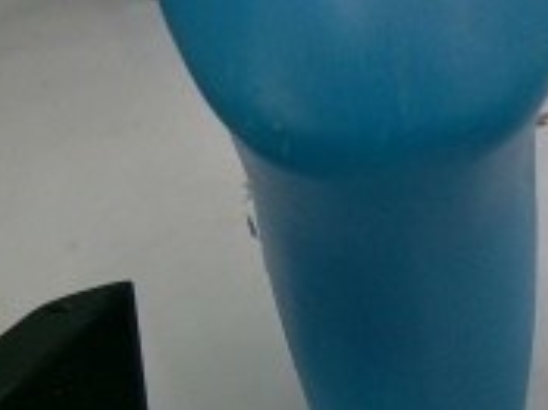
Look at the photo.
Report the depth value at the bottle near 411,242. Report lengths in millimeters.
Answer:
approx. 81 millimeters
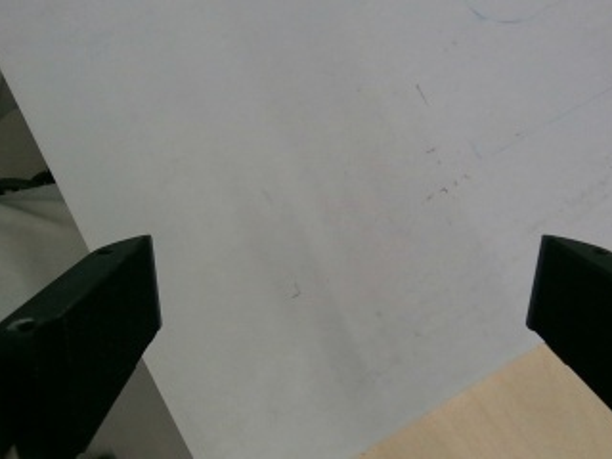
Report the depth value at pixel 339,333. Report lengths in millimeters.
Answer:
approx. 258 millimeters
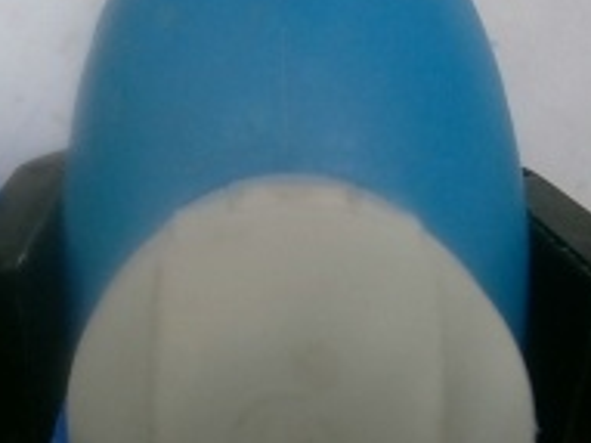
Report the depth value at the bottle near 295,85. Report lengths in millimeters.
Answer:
approx. 72 millimeters
